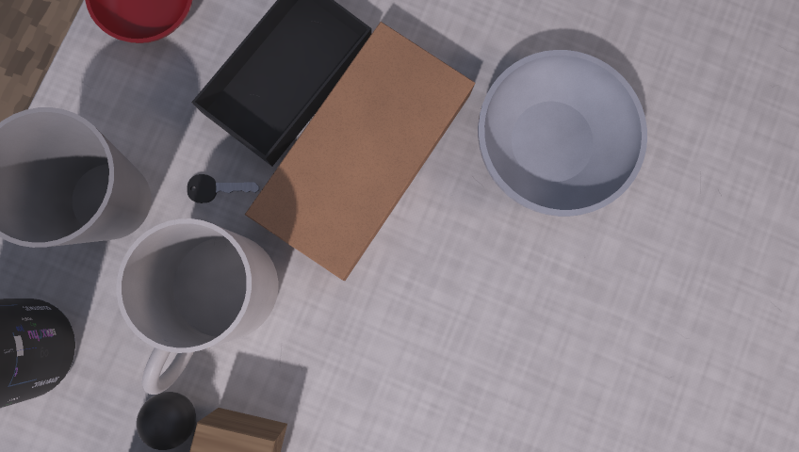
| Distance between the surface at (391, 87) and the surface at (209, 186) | 16.0 centimeters |
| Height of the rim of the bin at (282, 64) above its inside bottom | 2.6 centimeters |
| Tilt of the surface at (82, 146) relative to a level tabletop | 82 degrees |
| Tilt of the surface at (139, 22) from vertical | 89 degrees |
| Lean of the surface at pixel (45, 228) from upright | 8 degrees |
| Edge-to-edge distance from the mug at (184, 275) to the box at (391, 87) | 1.4 centimeters |
